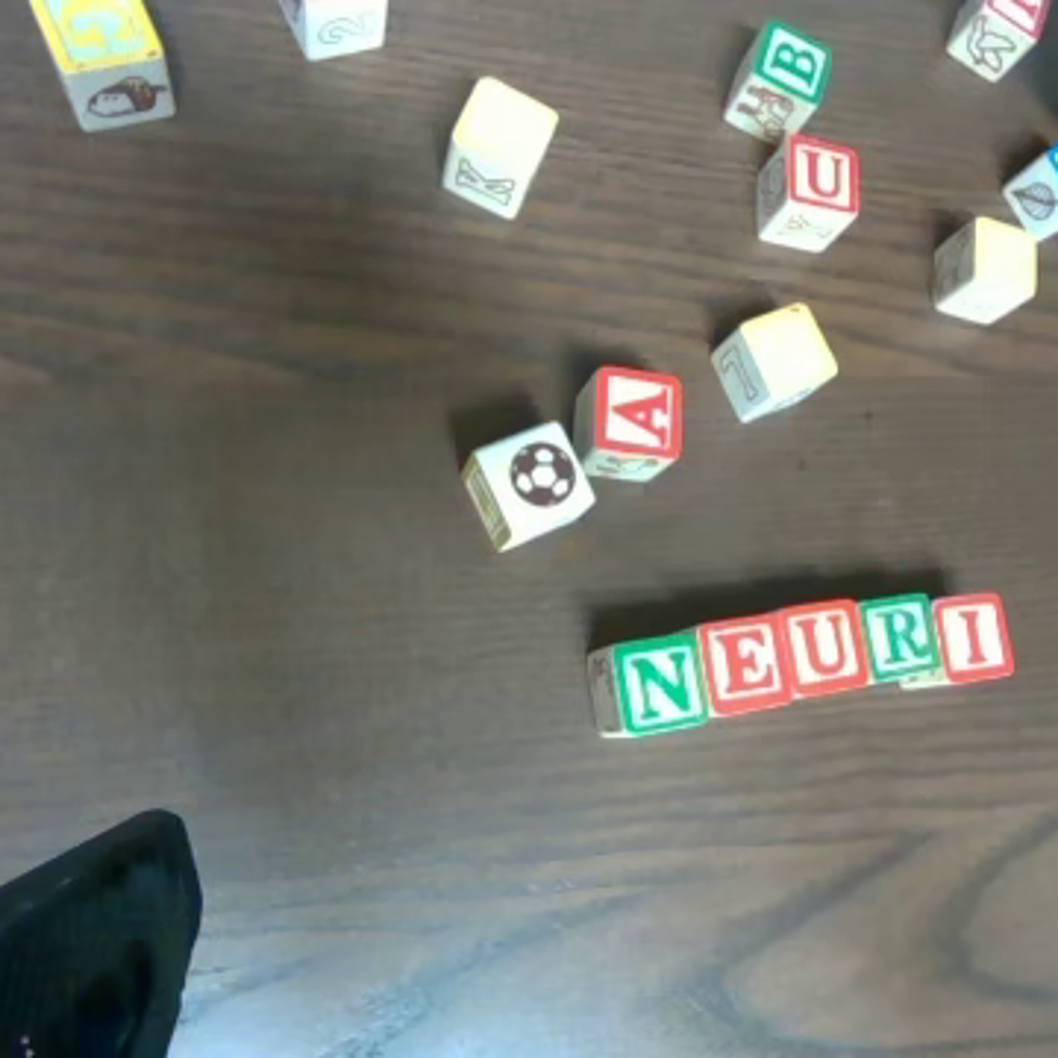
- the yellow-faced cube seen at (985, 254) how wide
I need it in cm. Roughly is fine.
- Best guess: 4 centimeters.
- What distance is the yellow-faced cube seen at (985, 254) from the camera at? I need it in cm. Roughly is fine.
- The yellow-faced cube seen at (985, 254) sits about 38 centimeters away.
